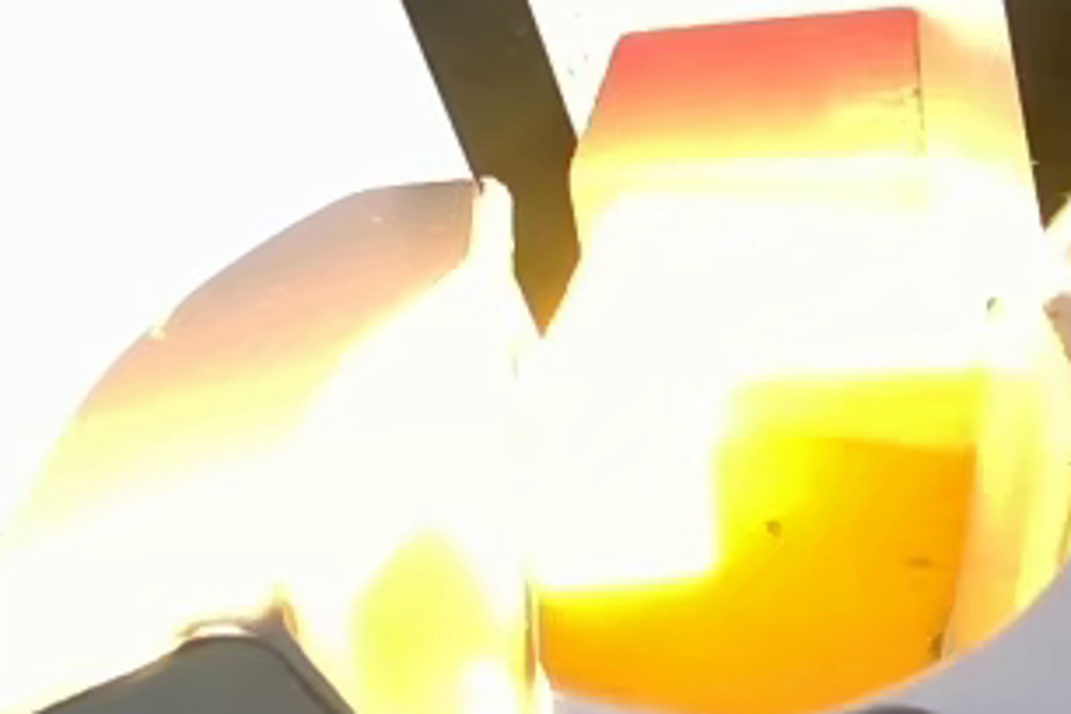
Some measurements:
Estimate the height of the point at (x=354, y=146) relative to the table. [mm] About 0 millimetres
